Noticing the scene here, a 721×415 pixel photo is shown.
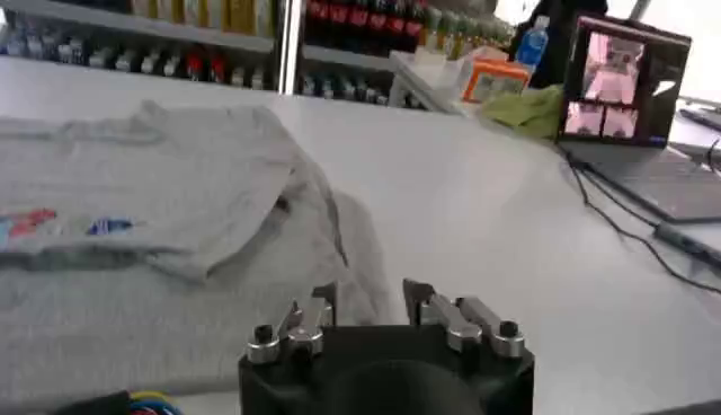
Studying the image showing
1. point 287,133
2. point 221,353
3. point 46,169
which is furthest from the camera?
point 287,133

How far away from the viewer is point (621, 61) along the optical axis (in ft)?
2.418

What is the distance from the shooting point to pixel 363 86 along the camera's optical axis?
1.499 meters

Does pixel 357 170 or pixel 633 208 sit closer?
pixel 357 170

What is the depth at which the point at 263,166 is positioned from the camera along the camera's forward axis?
1.392ft

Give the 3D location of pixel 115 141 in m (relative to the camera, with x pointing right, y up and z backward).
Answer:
(-0.276, 0.081, -0.409)

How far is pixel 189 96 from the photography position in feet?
1.821

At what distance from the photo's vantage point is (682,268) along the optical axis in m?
0.439

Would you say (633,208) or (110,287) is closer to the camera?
(110,287)

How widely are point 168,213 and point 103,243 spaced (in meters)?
0.062

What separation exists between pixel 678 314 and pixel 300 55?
119.2 cm

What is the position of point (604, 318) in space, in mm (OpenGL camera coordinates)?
(220, -96, -339)

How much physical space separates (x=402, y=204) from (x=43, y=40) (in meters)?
1.413

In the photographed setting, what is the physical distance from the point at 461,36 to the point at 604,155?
91.7 centimetres

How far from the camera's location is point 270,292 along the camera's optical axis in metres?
0.282

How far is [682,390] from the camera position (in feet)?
0.942

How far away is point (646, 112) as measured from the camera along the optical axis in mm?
793

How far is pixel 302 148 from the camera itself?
1.619 feet

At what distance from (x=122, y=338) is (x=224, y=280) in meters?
0.074

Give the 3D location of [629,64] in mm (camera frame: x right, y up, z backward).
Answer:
(535, 302, -746)

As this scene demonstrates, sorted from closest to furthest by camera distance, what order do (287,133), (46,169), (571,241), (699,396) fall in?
(699,396)
(46,169)
(571,241)
(287,133)

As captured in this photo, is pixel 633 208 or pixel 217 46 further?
pixel 217 46

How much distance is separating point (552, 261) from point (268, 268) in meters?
0.297
